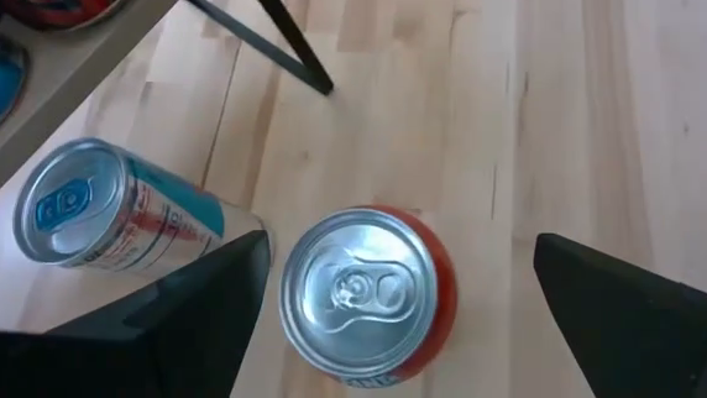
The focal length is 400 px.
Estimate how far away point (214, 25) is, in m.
0.348
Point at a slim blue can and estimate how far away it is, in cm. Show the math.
Position in the image: (105, 210)
Endpoints: (117, 271), (132, 153)
Apparent size = √((132 − 117)² + (271 − 153)²) = 119 px
Real size ≈ 4.8 cm
Depth = focal length × real size / apparent size = 400 × 4.8 / 119 = 16.1 cm
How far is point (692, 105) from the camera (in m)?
0.239
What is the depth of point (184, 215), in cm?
18.3
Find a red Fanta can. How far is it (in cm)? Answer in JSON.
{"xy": [366, 297], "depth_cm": 12.7}
